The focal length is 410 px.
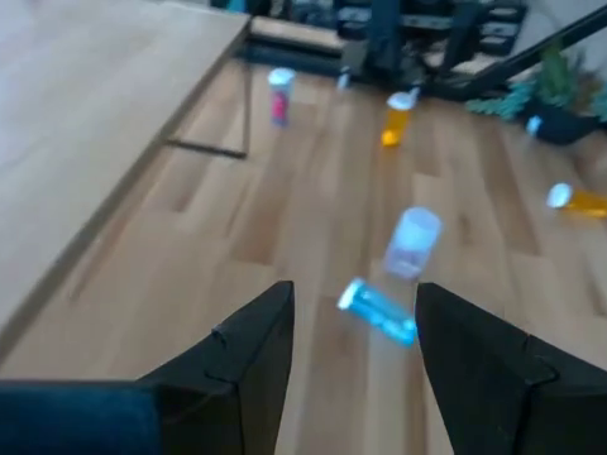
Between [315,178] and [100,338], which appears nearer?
[100,338]

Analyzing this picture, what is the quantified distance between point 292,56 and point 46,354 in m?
0.512

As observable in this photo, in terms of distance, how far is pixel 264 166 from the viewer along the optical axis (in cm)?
45.5

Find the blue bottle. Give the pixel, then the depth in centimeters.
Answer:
[376,311], 31.8 centimeters

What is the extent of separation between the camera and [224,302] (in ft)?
1.076

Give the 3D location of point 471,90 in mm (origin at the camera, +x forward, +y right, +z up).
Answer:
(599, 251, 205)

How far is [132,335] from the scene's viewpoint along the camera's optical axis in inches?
11.82

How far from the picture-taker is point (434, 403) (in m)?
0.285

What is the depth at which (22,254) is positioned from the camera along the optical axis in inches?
6.42

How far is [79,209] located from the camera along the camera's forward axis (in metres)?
0.183

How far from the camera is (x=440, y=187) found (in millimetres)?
464

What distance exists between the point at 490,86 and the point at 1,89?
1.914ft

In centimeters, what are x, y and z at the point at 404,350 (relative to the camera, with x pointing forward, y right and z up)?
(31.3, 7.8, -9.6)

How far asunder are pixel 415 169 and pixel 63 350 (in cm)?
38.8

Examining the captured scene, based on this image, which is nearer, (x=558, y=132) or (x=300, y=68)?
(x=558, y=132)

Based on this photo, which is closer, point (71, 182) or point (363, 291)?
point (71, 182)

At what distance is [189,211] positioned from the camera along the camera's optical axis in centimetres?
39.5

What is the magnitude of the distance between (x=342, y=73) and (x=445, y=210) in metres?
0.286
